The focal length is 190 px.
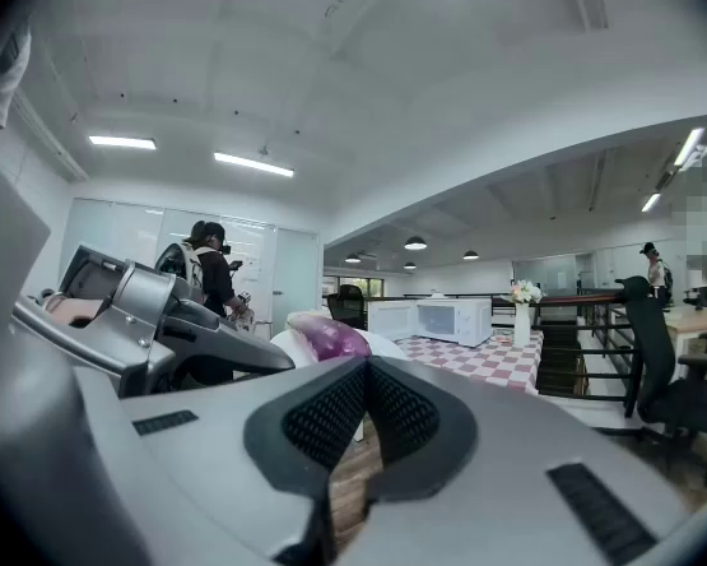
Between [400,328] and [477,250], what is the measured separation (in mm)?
5181

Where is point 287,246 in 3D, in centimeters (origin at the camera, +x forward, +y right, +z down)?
(390.5, -138.8, -74.1)

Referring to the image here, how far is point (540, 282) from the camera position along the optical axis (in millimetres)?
3874

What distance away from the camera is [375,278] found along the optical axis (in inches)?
247.33

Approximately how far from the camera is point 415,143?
2106 millimetres

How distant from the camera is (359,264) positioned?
6.369 m

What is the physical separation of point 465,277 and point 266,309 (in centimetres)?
537.4

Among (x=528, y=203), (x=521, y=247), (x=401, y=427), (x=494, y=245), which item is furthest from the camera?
(x=494, y=245)

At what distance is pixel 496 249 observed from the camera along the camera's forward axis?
14.784 feet

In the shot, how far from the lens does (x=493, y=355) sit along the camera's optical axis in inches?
29.83

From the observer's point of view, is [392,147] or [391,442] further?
[392,147]

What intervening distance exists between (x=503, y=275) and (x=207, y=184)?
292.82 inches

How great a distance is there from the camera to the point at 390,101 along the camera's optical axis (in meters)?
2.018

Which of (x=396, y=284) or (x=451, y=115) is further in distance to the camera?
(x=396, y=284)

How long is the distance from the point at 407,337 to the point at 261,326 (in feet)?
10.302

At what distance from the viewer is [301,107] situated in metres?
2.194

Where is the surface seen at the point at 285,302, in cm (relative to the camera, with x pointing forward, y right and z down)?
(388.2, -137.8, 41.1)
